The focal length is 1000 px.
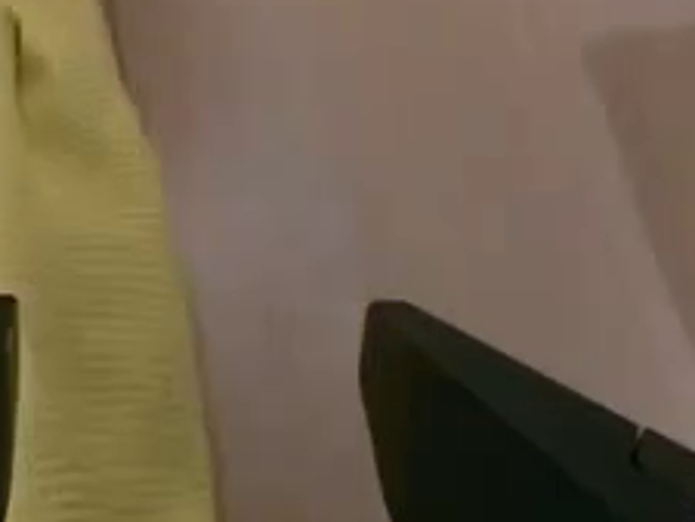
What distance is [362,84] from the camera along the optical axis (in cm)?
18.9

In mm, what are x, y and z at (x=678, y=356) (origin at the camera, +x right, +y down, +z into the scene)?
(51, 15, 178)

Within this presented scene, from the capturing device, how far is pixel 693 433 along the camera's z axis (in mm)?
175

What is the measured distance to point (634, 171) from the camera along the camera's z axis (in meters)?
0.187

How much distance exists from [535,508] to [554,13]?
0.443 feet

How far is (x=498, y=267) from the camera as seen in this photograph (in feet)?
0.591

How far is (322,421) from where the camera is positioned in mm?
170

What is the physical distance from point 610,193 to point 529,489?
114mm

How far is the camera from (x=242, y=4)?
0.192 meters

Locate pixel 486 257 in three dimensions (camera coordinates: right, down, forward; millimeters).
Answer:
(22, -1, 180)

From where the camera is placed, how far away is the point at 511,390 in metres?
0.089

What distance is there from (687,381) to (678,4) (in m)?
0.070

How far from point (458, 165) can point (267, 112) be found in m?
0.035

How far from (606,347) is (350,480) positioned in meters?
0.047

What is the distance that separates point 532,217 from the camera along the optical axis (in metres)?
0.183

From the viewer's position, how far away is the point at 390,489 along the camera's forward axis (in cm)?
10.4

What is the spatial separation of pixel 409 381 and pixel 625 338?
3.49 inches

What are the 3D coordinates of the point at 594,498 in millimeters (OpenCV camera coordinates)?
(16, 15, 73)
